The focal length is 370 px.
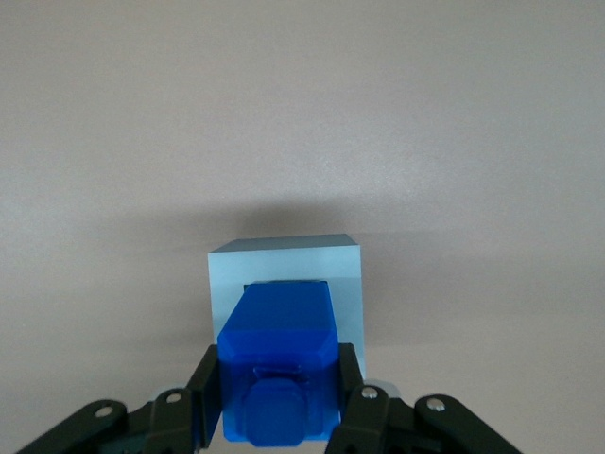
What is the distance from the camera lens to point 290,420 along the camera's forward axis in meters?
0.127

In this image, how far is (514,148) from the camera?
0.285 meters

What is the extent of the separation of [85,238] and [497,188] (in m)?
0.333

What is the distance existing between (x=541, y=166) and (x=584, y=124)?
0.047m

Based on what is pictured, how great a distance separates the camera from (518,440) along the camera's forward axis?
302mm

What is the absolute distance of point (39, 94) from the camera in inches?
11.13

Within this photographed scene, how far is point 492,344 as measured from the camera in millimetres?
297

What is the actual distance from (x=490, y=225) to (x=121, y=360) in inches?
12.63

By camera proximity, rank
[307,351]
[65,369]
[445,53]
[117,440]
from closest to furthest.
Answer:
[117,440] < [307,351] < [445,53] < [65,369]

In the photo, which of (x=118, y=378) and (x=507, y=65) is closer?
(x=507, y=65)

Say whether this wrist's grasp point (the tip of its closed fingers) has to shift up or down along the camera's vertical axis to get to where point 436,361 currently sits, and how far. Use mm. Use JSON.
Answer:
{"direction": "down", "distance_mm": 57}

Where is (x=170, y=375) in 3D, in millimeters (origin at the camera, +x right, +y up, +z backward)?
(-113, -123, -301)

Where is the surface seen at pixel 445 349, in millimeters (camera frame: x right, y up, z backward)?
(114, -100, -297)

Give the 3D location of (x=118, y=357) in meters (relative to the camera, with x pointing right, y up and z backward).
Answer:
(-0.156, -0.107, -0.300)

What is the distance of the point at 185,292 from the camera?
29.5 centimetres

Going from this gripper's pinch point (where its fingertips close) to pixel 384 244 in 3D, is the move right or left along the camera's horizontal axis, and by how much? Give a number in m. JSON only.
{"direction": "right", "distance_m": 0.071}

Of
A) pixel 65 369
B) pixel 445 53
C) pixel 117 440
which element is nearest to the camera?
pixel 117 440

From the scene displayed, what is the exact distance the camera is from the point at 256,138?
285 millimetres

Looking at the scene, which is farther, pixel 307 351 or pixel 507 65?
pixel 507 65

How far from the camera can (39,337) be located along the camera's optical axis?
0.980ft

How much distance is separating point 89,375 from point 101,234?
0.392ft

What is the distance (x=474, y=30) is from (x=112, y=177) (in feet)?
0.999

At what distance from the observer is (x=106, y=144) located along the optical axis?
0.286 meters

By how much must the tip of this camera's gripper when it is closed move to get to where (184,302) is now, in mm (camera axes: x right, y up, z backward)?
(-89, -7, -141)

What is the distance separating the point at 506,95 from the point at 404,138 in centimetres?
8.6

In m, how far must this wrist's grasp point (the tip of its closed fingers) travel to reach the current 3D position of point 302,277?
0.064

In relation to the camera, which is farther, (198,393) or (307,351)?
(307,351)
